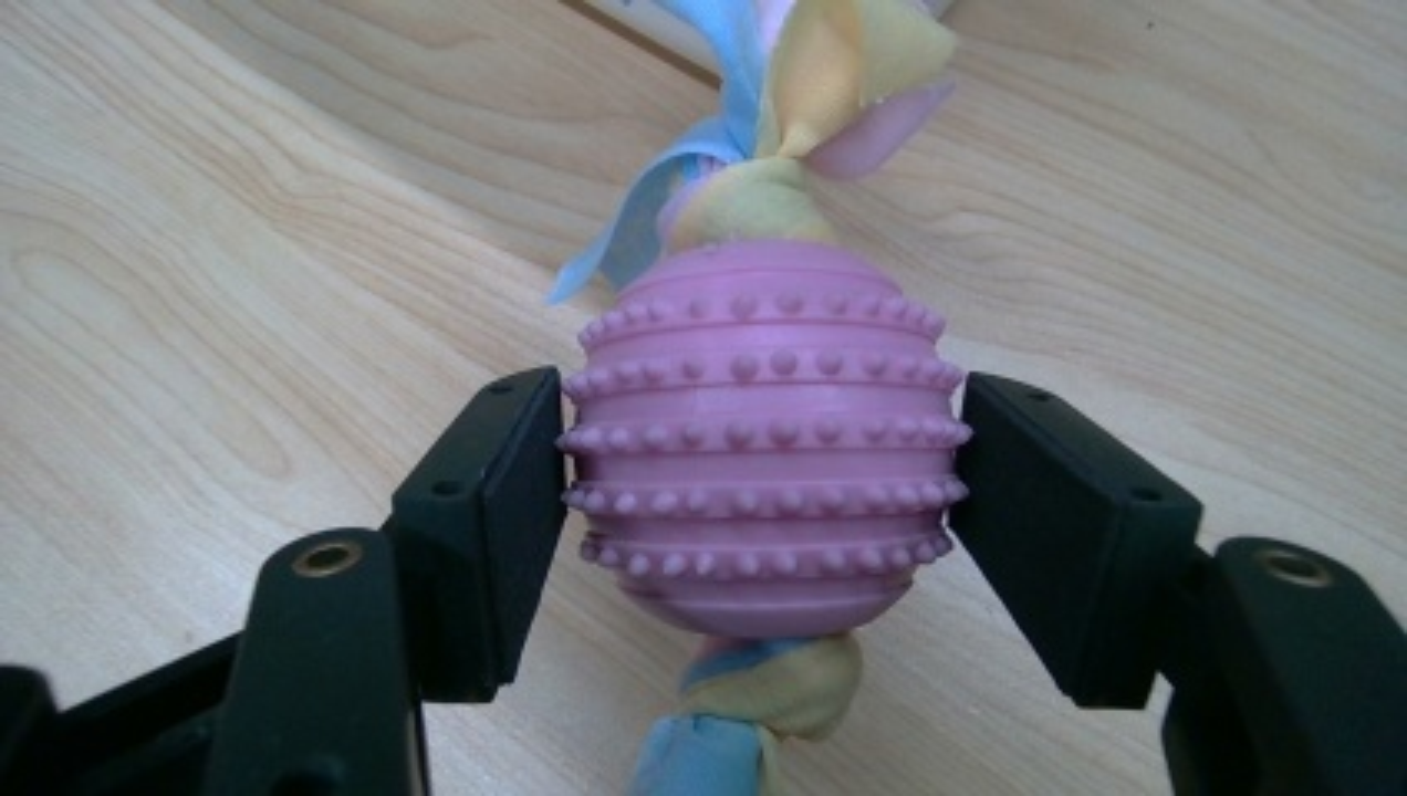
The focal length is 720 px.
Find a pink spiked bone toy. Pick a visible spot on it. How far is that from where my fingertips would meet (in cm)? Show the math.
Where the fingertips would meet: pixel (759, 439), depth ≈ 11.2 cm
Pink spiked bone toy: pixel (764, 439), depth ≈ 7.8 cm
Forward = object depth - fingertip depth = 7.8 - 11.2 = -3.4 cm
Right of the fingertips ≈ -0.2 cm
Down from the fingertips ≈ -0.2 cm
Straight-line distance = √(forward² + right² + down²) = √((-3.4)² + (-0.2)² + (-0.2)²) = 3.4 cm
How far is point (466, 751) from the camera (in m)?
0.151
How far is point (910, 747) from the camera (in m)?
0.152
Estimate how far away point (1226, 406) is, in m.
0.178
